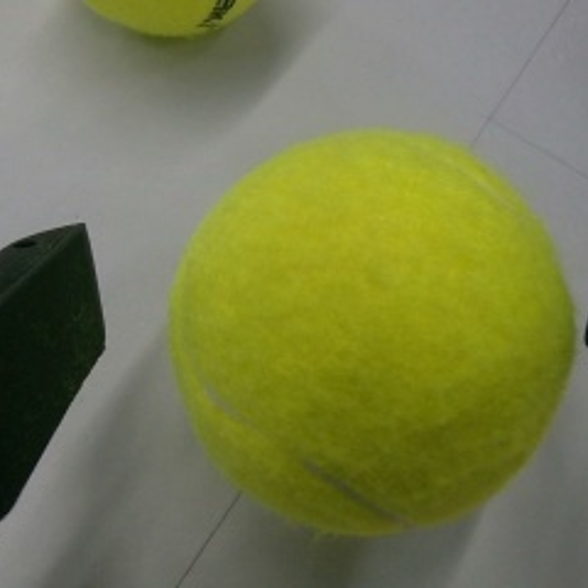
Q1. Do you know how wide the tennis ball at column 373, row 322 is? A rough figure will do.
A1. 2 inches

